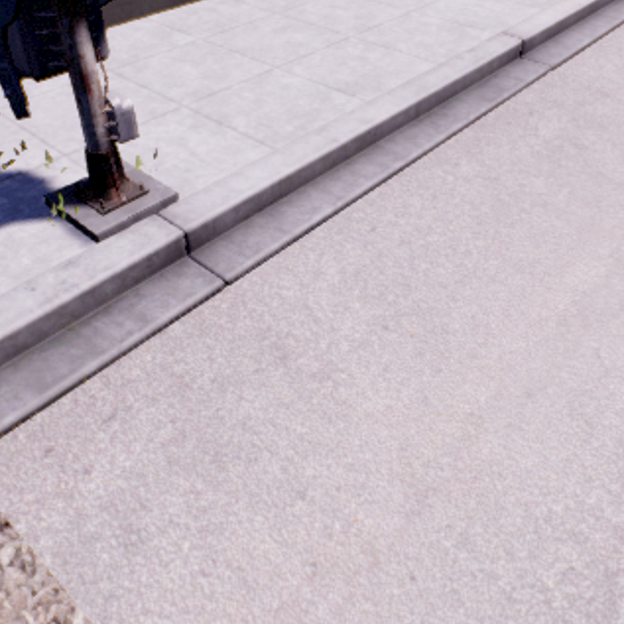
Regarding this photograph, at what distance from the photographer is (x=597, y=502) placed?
3.25 meters

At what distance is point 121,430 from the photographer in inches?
139

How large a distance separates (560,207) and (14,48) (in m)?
4.15

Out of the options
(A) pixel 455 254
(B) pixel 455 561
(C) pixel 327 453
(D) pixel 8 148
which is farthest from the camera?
(D) pixel 8 148

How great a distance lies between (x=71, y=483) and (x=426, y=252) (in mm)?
2757

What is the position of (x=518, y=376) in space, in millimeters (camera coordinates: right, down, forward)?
(1220, 362, 3803)

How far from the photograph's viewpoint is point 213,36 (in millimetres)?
7095

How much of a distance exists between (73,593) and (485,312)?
9.18 feet

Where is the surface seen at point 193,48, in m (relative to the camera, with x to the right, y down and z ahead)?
(-1.34, -3.01, 6.83)

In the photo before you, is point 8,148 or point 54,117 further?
point 54,117

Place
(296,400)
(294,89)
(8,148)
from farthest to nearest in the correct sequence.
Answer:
(294,89), (8,148), (296,400)

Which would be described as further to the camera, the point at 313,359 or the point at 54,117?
the point at 54,117

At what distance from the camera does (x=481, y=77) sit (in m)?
6.62

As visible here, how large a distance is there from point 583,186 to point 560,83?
7.05ft

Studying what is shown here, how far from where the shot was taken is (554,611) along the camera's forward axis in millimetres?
2899

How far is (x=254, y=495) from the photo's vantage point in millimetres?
3272

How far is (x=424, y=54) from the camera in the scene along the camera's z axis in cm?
671

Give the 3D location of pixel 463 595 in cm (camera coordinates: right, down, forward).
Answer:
(66, 121, 294)

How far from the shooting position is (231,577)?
2994 mm

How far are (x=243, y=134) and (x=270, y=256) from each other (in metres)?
1.44

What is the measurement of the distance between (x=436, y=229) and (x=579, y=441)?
76.6 inches

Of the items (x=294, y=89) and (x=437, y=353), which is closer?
(x=437, y=353)

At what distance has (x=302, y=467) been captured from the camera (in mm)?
3382
